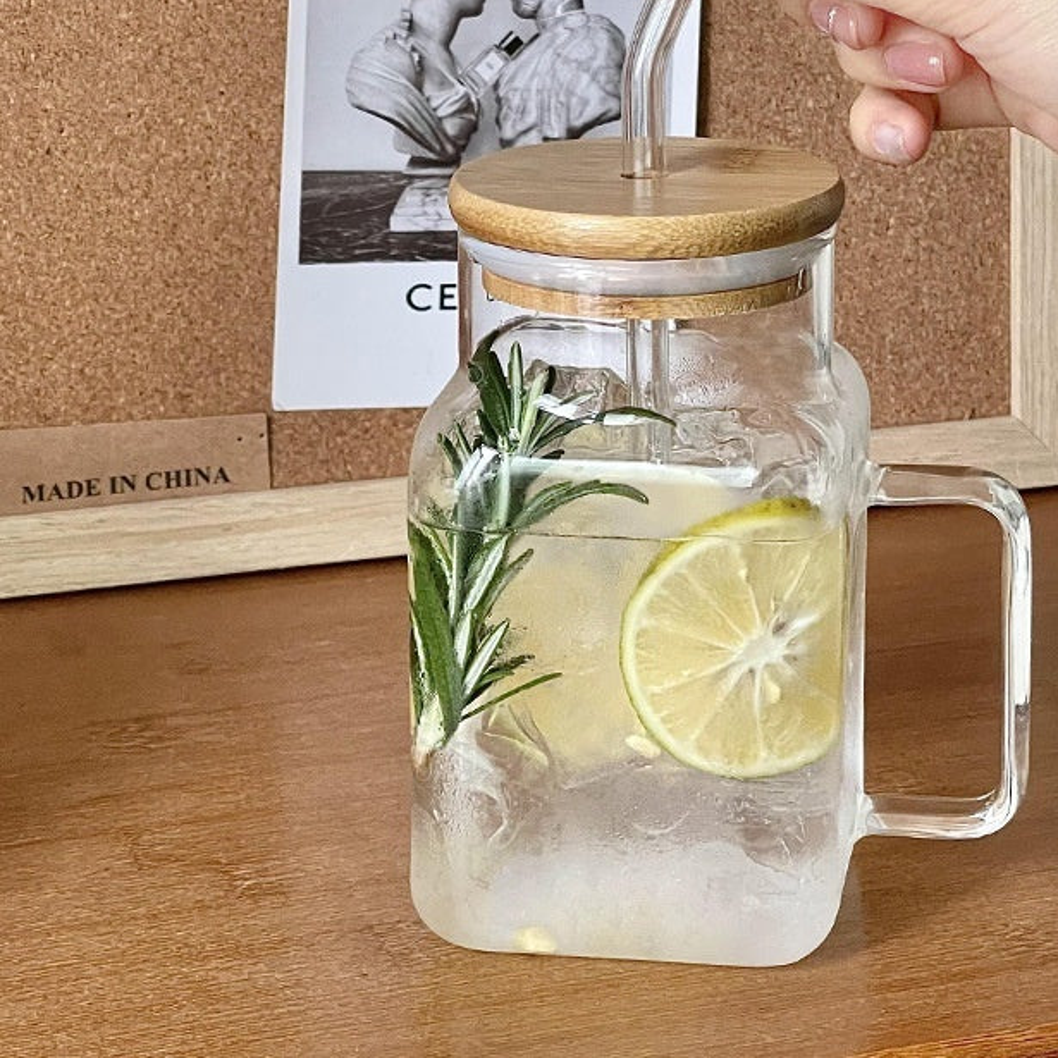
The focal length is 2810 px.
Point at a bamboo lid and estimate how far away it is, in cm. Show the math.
Location: (645, 207)
Opposite edges: (449, 200), (842, 200)
Apparent size = 842 - 449 = 393 px
Real size ≈ 7.3 cm
Distance = focal length × real size / apparent size = 2810 × 7.3 / 393 = 52.2 cm
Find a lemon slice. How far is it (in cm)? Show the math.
Location: (742, 640)
Opposite edges: (711, 771), (776, 499)
Apparent size = √((776 - 711)² + (771 - 499)²) = 280 px
Real size ≈ 5.3 cm
Distance = focal length × real size / apparent size = 2810 × 5.3 / 280 = 53.2 cm
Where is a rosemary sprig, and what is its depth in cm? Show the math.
Location: (487, 539)
Opposite edges: (429, 749), (539, 367)
Apparent size = √((539 - 429)² + (749 - 367)²) = 398 px
Real size ≈ 7.5 cm
Distance = focal length × real size / apparent size = 2810 × 7.5 / 398 = 53.0 cm
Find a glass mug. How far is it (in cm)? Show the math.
Location: (658, 568)
Opposite edges: (664, 953), (678, 141)
Apparent size = √((678 - 664)² + (953 - 141)²) = 812 px
Real size ≈ 15.5 cm
Distance = focal length × real size / apparent size = 2810 × 15.5 / 812 = 53.6 cm
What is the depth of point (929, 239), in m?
0.762
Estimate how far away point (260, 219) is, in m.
0.708
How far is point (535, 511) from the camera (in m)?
0.526
